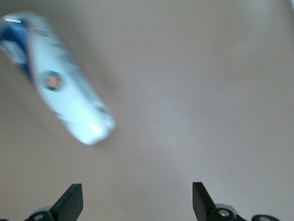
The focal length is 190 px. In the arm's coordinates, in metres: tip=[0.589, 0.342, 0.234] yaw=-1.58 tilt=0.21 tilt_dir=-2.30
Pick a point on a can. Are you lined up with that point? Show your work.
Can: pixel (57, 80)
Spot straight below the gripper: (125, 118)
Offset right in the picture ≈ -0.099 m
Offset up in the picture ≈ 0.084 m
Picture right, in the arm's axes = (cos(yaw), sin(yaw)) = (cos(-1.58), sin(-1.58)) = (-0.009, -1.000)
Picture up, in the arm's axes = (-sin(yaw), cos(yaw)) = (1.000, -0.009)
Move = offset right * picture right + offset up * picture up = -0.099 * (-0.009, -1.000) + 0.084 * (1.000, -0.009) = (0.085, 0.098) m
New position = tip + move = (0.589, 0.342) + (0.085, 0.098) = (0.674, 0.440) m
Distance to move = sqrt(0.085^2 + 0.098^2) = 0.130 m
Lined up (within 0.02 m)? 0.130 >= 0.02, so no
